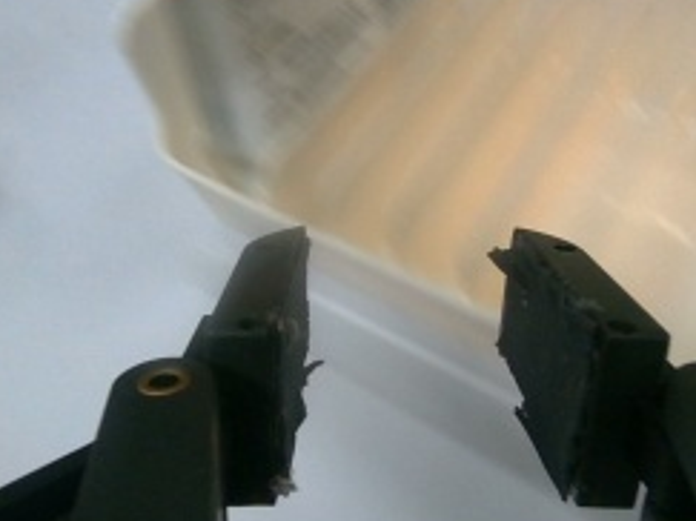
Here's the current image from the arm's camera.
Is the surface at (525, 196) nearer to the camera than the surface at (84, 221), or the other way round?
The surface at (525, 196).
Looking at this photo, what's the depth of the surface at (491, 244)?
~24.8 cm.
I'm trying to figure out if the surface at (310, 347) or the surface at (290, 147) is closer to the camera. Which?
The surface at (310, 347).
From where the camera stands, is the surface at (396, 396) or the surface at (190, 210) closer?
The surface at (396, 396).
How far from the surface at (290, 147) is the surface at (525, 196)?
~11.2 cm.
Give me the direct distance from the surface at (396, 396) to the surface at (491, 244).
~7.2 cm.
